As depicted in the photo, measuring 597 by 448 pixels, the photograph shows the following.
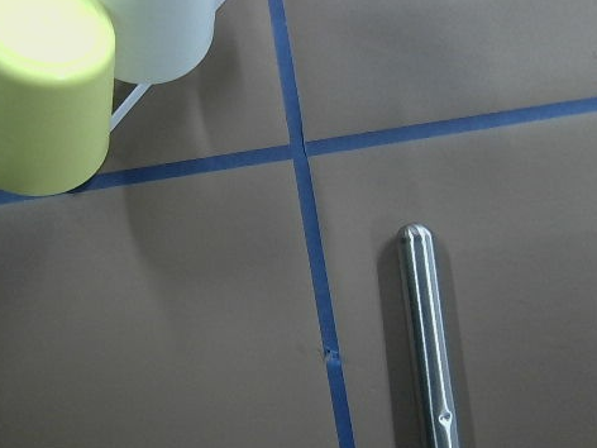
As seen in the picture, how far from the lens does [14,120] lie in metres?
0.235

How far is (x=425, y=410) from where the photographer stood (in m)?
0.368

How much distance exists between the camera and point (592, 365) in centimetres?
39.0

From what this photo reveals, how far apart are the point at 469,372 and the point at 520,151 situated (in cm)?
14.8

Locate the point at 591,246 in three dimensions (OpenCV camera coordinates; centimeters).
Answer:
(19.0, 1.4, 39.4)

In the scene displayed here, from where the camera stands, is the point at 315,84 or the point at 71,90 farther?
the point at 315,84

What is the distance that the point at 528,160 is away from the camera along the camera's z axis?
39.3cm

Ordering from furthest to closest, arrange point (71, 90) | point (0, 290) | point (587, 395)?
point (587, 395) > point (0, 290) > point (71, 90)

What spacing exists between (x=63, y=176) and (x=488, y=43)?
0.928ft

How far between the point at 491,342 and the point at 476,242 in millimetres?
65

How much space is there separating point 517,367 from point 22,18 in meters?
0.344

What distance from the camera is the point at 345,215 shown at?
383 mm

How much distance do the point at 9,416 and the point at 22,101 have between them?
0.753ft

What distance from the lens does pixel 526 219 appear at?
39.1cm

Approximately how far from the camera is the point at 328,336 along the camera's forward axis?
1.243 feet

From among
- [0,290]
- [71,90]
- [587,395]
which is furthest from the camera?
[587,395]

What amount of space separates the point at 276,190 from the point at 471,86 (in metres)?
0.145

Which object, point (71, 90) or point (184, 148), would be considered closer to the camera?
point (71, 90)

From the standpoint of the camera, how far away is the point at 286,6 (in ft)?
1.267

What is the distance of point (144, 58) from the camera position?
274mm

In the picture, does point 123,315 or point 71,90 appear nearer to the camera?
point 71,90

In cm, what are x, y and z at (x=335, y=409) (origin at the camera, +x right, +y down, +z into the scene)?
(2.4, 11.8, 37.7)

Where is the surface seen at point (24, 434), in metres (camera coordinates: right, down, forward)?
(-0.172, 0.133, 0.362)
